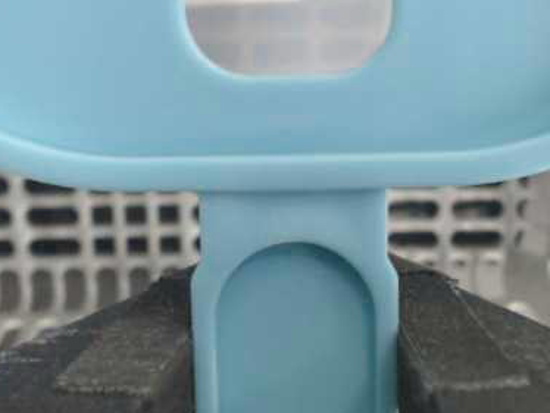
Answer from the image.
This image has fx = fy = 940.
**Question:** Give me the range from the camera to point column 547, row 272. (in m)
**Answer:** 0.398 m.

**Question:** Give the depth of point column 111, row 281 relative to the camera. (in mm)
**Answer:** 425 mm.

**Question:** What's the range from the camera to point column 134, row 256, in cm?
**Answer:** 42.3 cm.

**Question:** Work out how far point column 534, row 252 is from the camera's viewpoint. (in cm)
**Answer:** 40.7 cm.

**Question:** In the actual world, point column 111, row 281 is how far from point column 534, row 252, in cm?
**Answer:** 18.9 cm.

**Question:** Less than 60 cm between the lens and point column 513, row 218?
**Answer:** Yes.

